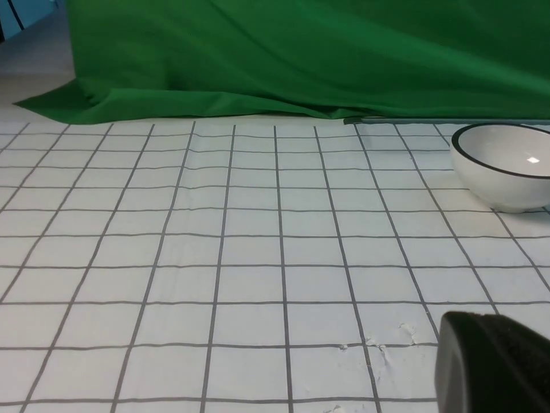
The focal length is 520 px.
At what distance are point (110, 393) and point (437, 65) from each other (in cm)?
51.2

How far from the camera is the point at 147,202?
45.6cm

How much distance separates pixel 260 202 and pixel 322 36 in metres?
0.256

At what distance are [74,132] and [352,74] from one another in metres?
0.329

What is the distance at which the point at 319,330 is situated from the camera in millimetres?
326

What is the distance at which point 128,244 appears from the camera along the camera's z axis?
1.324 ft

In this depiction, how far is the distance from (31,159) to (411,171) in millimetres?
379

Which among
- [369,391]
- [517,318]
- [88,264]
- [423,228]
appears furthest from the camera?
[423,228]

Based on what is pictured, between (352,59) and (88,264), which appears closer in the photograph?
(88,264)

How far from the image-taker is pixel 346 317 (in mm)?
336

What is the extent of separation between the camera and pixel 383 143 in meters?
0.569

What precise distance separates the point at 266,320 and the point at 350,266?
8.5cm

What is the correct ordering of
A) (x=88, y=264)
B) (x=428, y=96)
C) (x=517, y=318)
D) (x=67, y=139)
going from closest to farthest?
(x=517, y=318) → (x=88, y=264) → (x=67, y=139) → (x=428, y=96)

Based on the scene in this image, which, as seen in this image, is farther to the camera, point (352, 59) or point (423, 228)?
point (352, 59)

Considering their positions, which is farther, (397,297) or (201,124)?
(201,124)

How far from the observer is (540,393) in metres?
0.088

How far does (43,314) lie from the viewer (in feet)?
1.105

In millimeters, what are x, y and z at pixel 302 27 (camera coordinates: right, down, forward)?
(33, -209, 609)

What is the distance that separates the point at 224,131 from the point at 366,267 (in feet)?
0.916

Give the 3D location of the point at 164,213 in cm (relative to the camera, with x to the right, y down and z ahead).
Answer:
(-9.4, 0.6, 44.2)

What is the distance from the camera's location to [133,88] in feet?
2.149

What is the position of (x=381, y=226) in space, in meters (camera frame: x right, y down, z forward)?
(0.089, 0.017, 0.429)

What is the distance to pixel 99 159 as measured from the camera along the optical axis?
52.6cm
